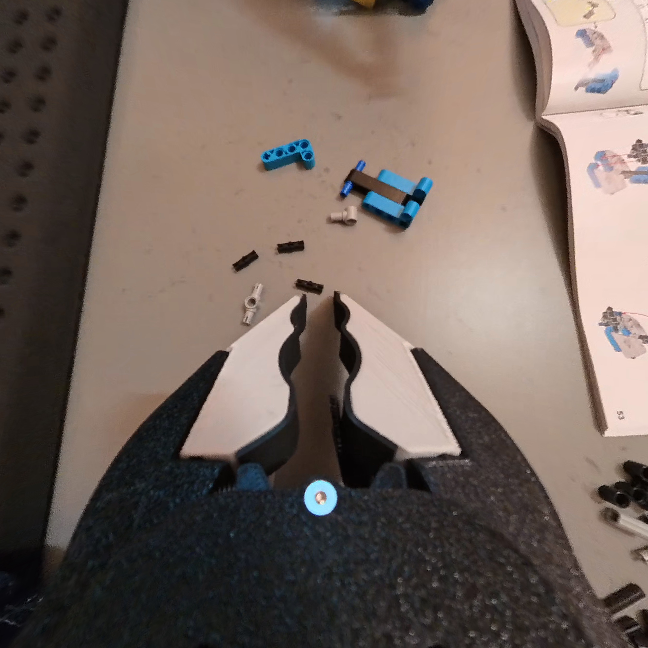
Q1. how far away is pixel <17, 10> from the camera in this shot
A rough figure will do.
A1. 7 inches

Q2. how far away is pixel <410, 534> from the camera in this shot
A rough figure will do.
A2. 2 inches

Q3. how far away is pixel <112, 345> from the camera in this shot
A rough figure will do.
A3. 6 inches

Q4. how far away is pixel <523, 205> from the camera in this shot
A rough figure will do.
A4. 6 inches

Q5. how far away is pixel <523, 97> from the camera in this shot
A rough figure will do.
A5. 7 inches

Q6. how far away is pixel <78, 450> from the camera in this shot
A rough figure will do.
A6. 6 inches

